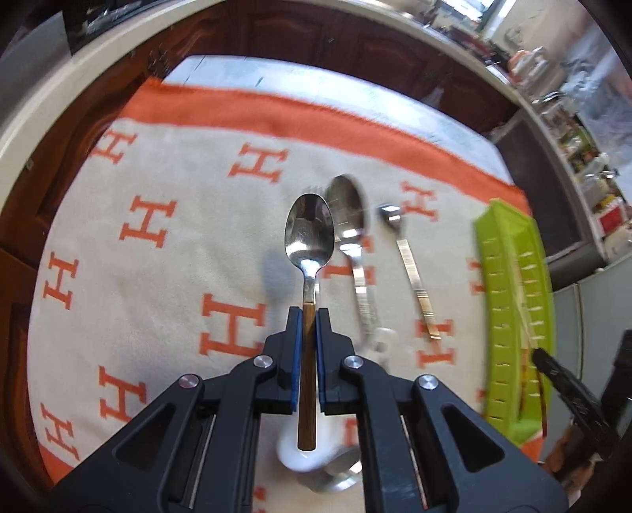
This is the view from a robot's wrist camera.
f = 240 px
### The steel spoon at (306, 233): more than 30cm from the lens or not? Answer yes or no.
no

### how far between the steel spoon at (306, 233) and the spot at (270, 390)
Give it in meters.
around 0.087m

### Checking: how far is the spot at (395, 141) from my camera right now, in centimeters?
around 26.6cm

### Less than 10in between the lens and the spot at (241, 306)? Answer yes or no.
yes

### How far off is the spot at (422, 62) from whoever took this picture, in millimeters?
around 543mm

